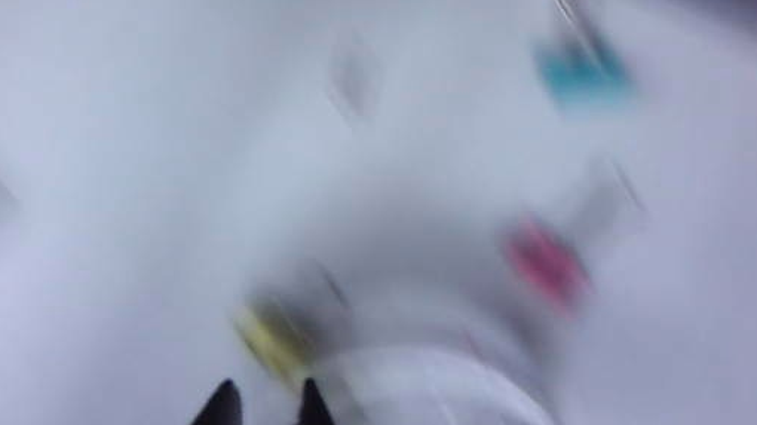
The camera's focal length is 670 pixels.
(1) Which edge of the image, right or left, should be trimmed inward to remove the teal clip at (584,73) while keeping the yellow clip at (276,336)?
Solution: right
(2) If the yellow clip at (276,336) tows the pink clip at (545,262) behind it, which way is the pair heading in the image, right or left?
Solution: left
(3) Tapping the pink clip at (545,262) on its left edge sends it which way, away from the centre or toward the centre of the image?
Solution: away from the centre
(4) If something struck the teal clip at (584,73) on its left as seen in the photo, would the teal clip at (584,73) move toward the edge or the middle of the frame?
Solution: the edge
